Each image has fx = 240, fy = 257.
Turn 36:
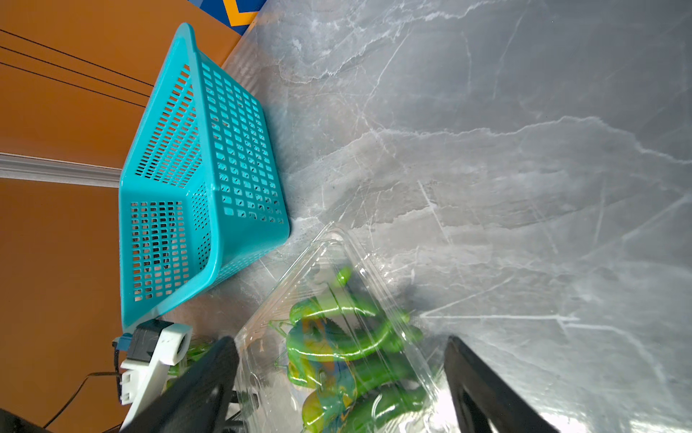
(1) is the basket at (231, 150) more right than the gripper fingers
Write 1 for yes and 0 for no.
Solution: 0
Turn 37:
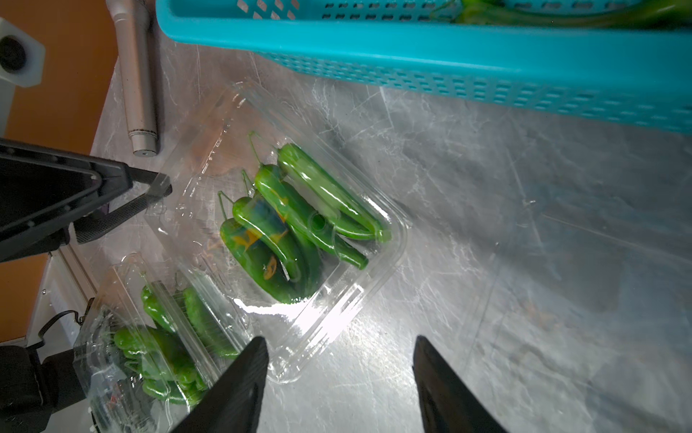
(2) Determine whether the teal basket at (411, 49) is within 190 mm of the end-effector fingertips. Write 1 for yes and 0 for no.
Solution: 1
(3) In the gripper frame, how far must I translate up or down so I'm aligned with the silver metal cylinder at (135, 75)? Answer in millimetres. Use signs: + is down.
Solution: -96
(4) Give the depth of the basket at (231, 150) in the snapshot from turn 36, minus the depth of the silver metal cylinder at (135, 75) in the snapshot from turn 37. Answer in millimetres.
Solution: -77
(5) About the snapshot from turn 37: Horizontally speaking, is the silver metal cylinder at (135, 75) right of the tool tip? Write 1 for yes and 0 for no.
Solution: 0
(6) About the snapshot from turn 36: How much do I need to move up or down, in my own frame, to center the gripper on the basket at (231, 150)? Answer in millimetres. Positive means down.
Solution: -29
